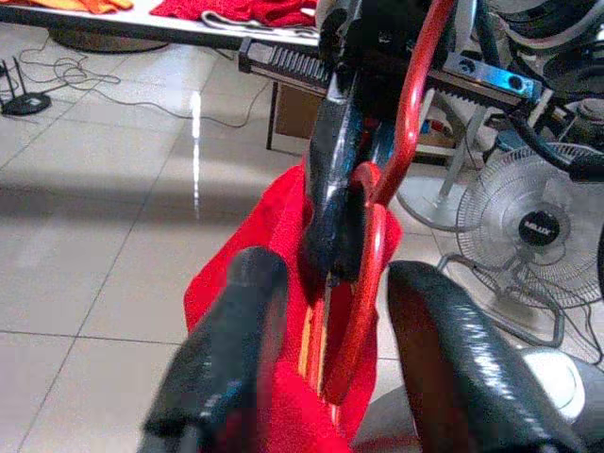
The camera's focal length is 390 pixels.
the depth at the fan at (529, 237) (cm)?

About 109.5 cm from the camera.

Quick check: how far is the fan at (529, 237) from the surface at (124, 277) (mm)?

Looks like 1149 mm.

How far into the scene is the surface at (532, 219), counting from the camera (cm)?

Around 107.4 cm.

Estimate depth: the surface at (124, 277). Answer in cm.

The depth is 103.4 cm.

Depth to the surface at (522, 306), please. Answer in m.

Approximately 1.224 m.

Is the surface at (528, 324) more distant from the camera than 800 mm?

yes

